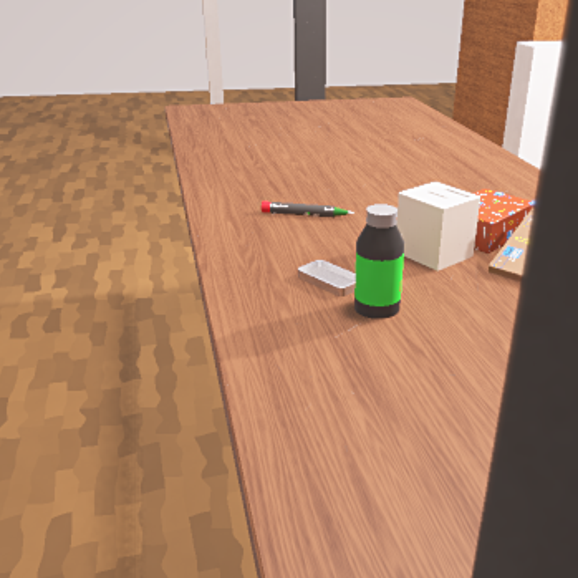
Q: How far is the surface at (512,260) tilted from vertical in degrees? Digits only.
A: 70
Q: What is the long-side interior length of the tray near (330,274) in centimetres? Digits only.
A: 6.6
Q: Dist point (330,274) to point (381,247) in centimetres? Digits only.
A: 13.3
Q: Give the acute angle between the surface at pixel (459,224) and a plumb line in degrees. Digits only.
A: 0
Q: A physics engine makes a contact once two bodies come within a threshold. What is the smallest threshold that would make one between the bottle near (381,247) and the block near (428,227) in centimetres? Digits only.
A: 9.7
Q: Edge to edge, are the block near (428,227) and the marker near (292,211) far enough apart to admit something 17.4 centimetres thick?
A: Nope.
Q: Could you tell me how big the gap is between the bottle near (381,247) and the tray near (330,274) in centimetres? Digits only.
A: 1.8
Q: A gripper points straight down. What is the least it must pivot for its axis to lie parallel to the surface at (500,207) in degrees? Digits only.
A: 89
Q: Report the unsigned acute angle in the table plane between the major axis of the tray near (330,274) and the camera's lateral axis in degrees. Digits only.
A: 47
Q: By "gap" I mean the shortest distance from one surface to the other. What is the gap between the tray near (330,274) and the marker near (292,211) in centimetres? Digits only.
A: 16.2
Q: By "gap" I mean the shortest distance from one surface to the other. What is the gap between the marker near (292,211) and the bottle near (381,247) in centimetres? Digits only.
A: 23.7
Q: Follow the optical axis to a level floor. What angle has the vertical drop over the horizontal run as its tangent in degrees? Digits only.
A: 27
